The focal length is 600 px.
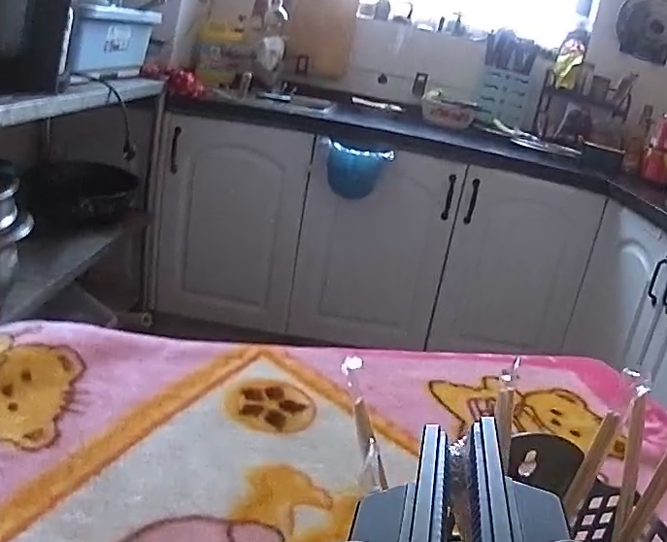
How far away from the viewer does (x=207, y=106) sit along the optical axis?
1.555 m

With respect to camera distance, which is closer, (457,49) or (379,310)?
(379,310)

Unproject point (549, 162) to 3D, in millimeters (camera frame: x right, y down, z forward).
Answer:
(591, -309, 1575)

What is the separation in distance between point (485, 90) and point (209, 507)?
186.9 centimetres

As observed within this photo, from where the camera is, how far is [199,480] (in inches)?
18.27

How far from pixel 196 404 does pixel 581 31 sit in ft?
6.514

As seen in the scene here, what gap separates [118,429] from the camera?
0.508 meters

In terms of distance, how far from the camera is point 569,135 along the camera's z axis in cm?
188.7

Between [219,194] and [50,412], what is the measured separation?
1.171 meters

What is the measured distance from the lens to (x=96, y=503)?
0.414 m

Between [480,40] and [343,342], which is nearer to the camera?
[343,342]

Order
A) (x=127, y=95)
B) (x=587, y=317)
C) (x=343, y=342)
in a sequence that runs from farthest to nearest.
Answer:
(x=343, y=342), (x=587, y=317), (x=127, y=95)

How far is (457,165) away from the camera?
155.6cm

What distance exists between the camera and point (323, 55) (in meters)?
1.998

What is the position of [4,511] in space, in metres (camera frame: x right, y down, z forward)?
(-0.261, 0.174, 0.382)

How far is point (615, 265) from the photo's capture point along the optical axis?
144.9 centimetres

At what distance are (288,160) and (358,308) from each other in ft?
1.525

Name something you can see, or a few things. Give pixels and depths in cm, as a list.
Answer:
- pink cartoon blanket (111, 463): 46.1 cm
- black slotted utensil holder (603, 514): 33.4 cm
